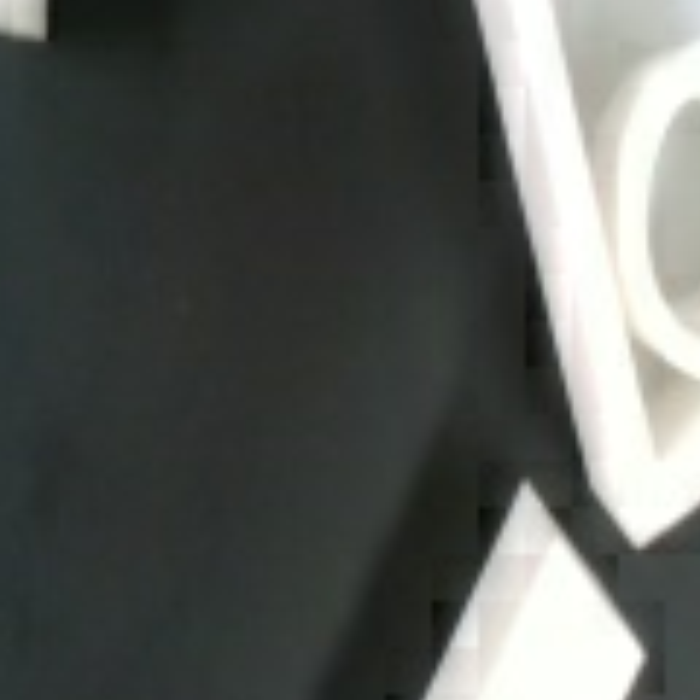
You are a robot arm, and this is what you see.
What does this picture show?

A blurry close-up of white, hard-edged objects, one of them an angled frame with a curved ring shape inside it, against a dark, nearly black surface.

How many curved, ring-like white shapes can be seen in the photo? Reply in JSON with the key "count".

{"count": 1}

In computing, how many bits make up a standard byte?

A standard byte is made up of eight bits.

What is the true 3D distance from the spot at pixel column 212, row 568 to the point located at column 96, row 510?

About 0.025 m

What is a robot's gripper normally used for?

Grasping and moving objects

